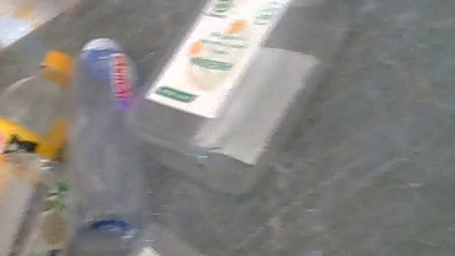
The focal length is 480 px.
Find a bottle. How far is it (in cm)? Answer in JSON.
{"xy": [234, 83], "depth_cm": 27.1}
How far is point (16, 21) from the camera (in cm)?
56.9
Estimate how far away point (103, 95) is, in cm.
34.6
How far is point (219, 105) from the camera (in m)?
0.270
